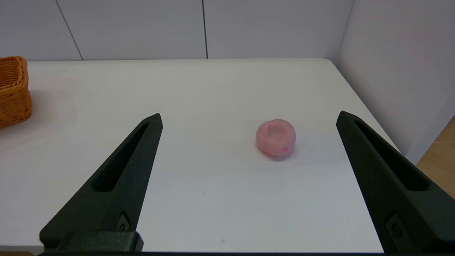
<question>the orange-brown wicker basket vs the pale pink rounded peach, which is further away
Tell me briefly.</question>
<answer>The orange-brown wicker basket, it's more distant.</answer>
<question>how wide the pale pink rounded peach is? In centimetres, please. Tell me briefly.</question>
<answer>Around 5.8 centimetres across.</answer>
